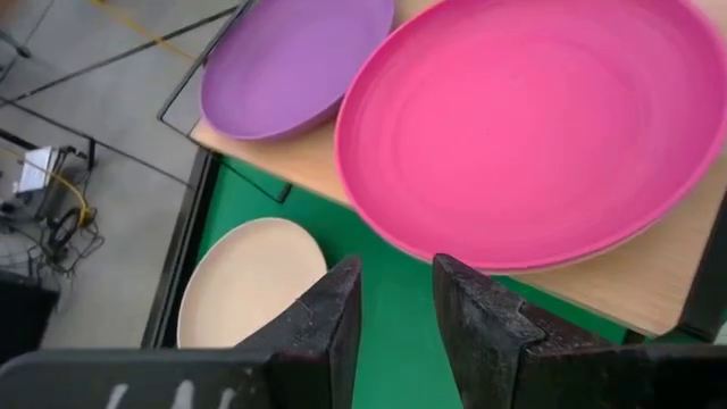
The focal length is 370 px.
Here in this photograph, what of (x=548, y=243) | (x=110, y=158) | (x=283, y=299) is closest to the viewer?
(x=548, y=243)

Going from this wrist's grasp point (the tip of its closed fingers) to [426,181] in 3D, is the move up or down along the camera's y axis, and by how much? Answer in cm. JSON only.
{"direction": "up", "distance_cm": 3.6}

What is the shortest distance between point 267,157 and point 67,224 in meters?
2.609

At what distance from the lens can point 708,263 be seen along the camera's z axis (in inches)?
5.54

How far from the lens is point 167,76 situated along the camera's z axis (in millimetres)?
2601

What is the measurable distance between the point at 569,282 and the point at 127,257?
223.6cm

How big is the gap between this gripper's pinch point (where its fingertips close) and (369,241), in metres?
0.294

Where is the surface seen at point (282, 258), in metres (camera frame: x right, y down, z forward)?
(-0.098, 0.059, 0.427)

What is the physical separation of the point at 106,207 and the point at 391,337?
2458 millimetres

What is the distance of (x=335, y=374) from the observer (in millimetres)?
62

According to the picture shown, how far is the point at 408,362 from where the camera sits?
33.3 centimetres

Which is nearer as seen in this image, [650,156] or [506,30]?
[650,156]

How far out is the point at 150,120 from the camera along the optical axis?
2.434 metres

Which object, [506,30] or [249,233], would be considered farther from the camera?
[249,233]

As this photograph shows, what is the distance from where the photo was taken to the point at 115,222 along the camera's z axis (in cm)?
211.1

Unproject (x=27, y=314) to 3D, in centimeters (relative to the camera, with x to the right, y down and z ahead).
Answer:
(-173.7, 54.5, 186.7)

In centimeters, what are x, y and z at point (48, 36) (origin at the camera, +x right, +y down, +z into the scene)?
(-342.5, -183.8, 391.9)

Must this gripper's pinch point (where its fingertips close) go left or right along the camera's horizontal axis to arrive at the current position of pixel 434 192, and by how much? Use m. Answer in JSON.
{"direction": "right", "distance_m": 0.032}

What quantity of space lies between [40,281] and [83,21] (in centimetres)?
308.7

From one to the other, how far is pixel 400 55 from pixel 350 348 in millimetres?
232

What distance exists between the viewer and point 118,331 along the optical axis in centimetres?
173.4

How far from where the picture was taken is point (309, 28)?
354 mm

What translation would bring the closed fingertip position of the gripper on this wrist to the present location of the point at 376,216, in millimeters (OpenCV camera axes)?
(-5, -14, 97)

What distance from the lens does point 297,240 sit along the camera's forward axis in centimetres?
41.8

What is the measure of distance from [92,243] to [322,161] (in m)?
2.408

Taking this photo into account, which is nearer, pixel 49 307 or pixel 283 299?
pixel 283 299

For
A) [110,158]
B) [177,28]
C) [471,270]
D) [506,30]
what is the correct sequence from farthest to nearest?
[177,28], [110,158], [506,30], [471,270]
